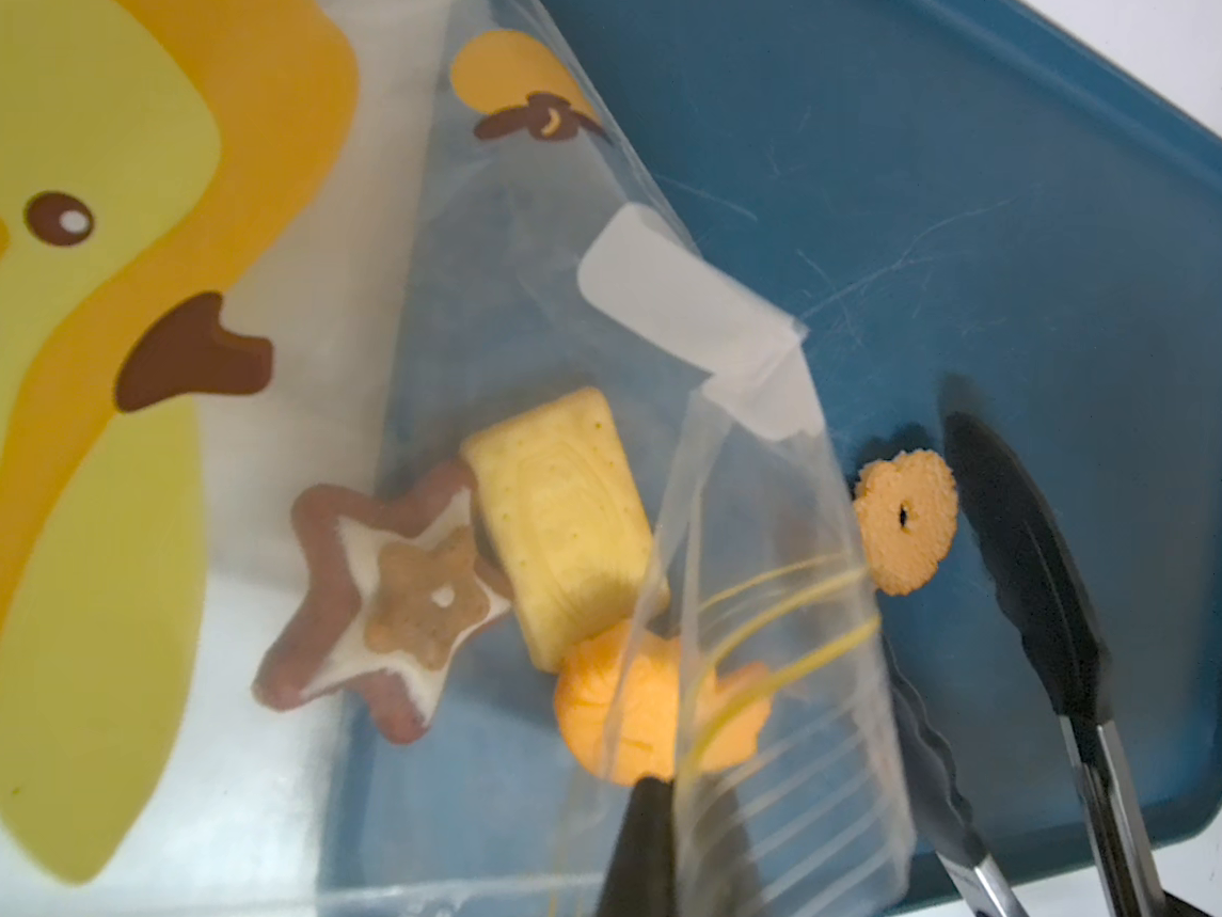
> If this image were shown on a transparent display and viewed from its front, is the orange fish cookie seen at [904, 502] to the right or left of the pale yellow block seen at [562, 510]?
right
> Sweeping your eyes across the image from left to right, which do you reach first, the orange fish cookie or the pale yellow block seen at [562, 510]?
the pale yellow block
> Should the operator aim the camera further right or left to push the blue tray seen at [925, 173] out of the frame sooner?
left
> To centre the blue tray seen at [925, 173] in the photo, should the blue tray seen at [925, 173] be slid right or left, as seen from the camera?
left
